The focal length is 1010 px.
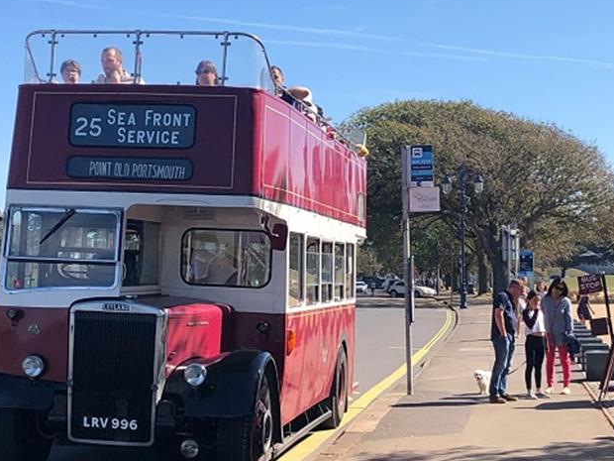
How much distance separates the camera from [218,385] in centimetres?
802

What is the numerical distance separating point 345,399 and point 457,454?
3.18 m

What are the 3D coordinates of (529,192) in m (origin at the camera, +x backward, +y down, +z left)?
(-58.57, -2.14, -12.65)

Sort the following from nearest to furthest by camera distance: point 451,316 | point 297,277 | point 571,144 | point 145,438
point 145,438, point 297,277, point 451,316, point 571,144

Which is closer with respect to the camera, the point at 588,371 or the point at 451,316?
the point at 588,371

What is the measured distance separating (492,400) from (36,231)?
7.76 metres

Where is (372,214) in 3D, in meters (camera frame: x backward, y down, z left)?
(-63.36, -0.98, -4.08)

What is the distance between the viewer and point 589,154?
59226 mm

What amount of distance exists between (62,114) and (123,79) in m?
0.84

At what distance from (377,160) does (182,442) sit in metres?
54.8

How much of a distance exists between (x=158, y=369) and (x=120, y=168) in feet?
5.85

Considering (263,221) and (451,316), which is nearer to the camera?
(263,221)

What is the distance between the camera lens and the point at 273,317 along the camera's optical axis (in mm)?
9229

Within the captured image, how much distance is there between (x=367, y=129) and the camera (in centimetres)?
6653

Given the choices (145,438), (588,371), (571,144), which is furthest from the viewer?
(571,144)

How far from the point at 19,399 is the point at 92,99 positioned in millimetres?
2606

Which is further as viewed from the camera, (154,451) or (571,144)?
(571,144)

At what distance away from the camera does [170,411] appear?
314 inches

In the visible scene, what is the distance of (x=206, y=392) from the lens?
315 inches

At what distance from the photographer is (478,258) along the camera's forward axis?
7695cm

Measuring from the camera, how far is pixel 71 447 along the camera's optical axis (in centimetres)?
1067

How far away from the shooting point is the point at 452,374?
61.6 ft

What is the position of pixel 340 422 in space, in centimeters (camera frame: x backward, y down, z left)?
(-1261, 239, -41)
